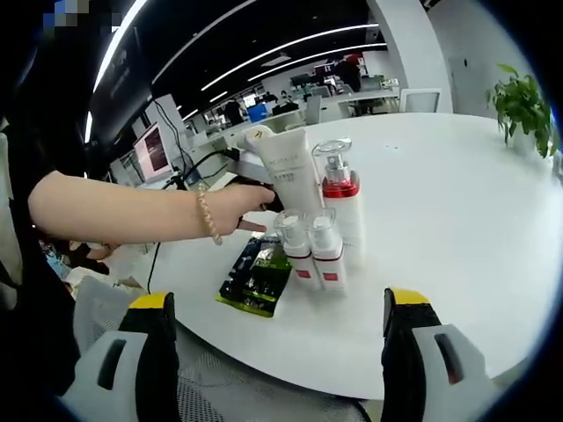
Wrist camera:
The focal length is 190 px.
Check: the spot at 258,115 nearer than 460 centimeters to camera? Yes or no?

yes

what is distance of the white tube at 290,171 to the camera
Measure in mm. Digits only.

195

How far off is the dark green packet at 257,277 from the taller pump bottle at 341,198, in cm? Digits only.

18.6

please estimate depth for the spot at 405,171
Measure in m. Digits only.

0.363

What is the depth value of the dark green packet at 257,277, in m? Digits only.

0.283

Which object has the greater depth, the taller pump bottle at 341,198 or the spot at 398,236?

spot at 398,236

